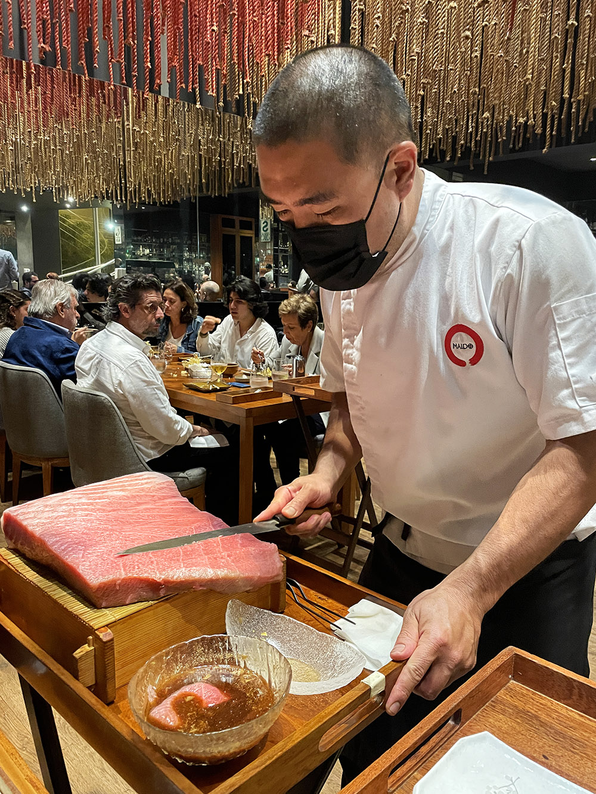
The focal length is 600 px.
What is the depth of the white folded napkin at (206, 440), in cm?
341.4
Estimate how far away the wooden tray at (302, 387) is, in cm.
304.5
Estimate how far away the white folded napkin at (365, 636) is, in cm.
93.6
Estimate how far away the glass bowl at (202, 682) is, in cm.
77.4
